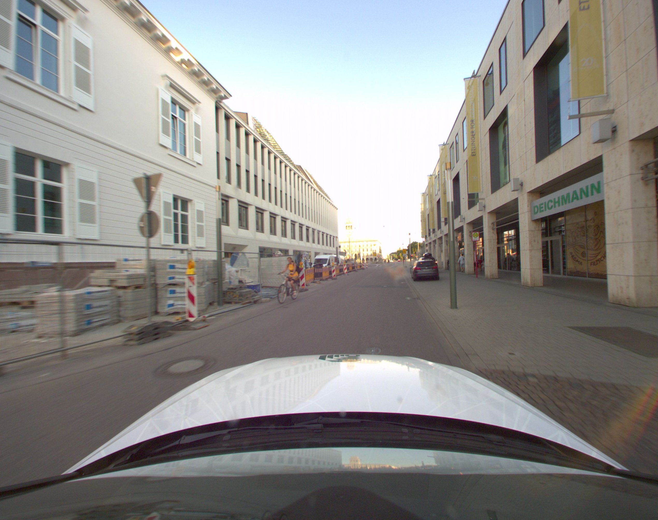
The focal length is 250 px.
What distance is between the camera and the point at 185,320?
6.40 m

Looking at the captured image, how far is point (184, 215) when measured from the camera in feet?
48.1

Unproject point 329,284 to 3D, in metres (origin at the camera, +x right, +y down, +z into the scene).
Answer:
(0.01, 1.67, 17.13)

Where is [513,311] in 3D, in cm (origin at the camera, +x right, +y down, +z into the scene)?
(497, 138, 663)

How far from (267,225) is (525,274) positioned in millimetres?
20332

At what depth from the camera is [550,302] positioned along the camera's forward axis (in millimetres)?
7450

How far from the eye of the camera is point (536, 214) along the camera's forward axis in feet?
35.0

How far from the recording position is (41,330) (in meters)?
6.34

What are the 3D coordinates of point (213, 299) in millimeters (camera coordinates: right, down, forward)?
(-4407, 1487, 9737)

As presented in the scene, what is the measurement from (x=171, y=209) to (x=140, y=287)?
7.14m

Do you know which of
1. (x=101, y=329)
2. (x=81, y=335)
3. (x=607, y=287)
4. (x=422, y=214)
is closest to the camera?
(x=81, y=335)

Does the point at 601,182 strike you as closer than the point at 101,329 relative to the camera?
No

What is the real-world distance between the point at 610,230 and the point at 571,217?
26.8 feet

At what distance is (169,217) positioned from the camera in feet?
43.4

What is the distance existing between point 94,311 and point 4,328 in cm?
200

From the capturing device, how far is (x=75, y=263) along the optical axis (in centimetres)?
947

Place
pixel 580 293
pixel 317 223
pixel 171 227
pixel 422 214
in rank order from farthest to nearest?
pixel 422 214 → pixel 317 223 → pixel 171 227 → pixel 580 293

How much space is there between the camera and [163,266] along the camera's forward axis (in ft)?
25.6

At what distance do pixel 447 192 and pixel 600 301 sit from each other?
213 inches

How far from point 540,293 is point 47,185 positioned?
18005 millimetres

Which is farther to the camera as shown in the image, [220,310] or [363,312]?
[220,310]

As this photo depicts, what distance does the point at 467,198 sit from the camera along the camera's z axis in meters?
20.3

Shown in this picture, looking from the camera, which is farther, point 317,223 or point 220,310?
point 317,223
